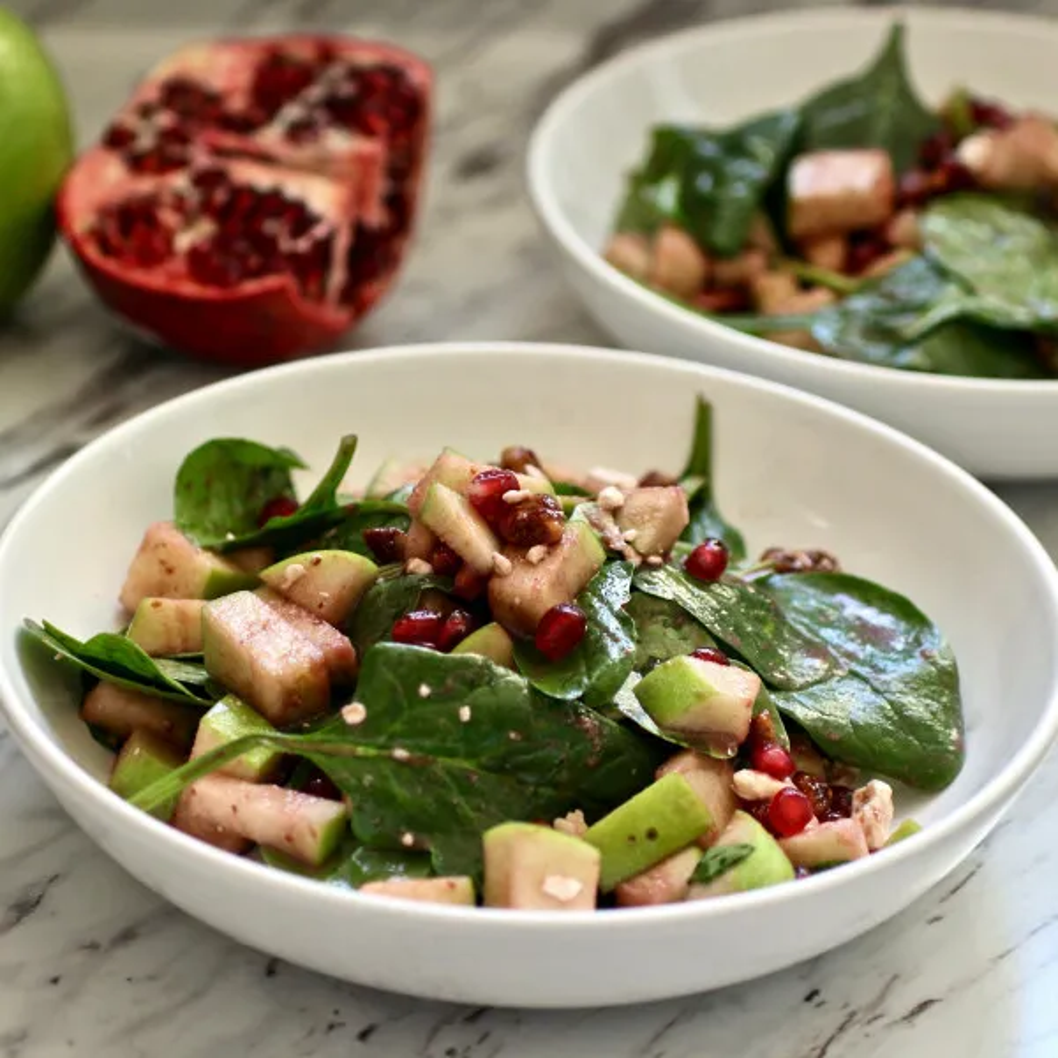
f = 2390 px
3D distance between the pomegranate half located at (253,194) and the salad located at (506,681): 223 mm
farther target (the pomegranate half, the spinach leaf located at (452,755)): the pomegranate half
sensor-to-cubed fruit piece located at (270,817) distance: 395 mm
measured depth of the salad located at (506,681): 402 mm
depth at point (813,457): 503 mm
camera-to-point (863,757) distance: 427 mm
